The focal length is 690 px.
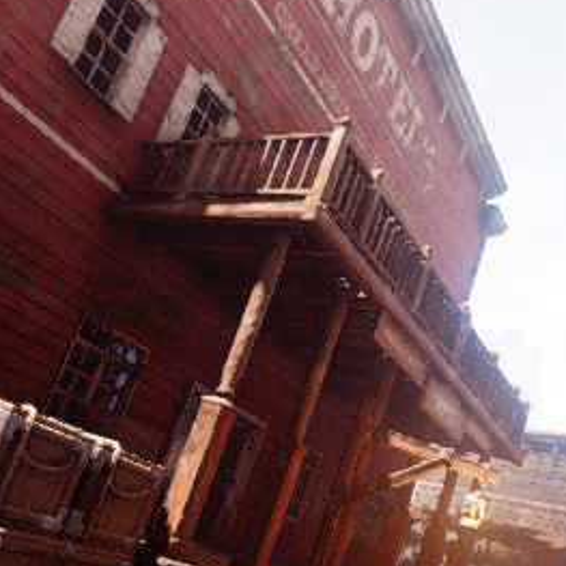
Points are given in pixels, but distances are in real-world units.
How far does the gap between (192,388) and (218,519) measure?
2.92 metres

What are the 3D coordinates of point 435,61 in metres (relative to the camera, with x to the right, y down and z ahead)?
(3.32, -4.90, 16.61)

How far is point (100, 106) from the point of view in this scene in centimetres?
885

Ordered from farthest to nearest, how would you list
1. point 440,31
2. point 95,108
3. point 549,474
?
1. point 549,474
2. point 440,31
3. point 95,108

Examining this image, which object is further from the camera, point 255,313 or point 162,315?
point 162,315

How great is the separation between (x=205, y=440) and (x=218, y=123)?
5.65 meters

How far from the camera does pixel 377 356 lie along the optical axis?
11.7m

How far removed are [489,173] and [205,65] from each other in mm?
11924

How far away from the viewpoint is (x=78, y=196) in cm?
867

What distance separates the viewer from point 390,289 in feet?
28.8

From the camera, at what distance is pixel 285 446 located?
27.3 ft

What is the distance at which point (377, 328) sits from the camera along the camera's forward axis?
8.70m

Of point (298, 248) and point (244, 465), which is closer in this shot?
point (298, 248)

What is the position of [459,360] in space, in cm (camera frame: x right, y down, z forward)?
(282, 132, 1163)

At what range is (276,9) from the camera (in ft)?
38.7

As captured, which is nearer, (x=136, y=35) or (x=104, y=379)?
(x=136, y=35)

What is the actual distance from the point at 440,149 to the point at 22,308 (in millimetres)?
12467

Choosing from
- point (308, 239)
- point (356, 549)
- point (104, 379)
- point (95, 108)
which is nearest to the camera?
point (308, 239)

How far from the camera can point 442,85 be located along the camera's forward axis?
678 inches

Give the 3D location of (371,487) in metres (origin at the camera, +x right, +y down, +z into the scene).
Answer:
(0.93, 2.25, 7.49)

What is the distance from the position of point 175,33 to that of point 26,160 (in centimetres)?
313

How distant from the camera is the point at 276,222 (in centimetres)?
759

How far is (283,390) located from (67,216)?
6027mm
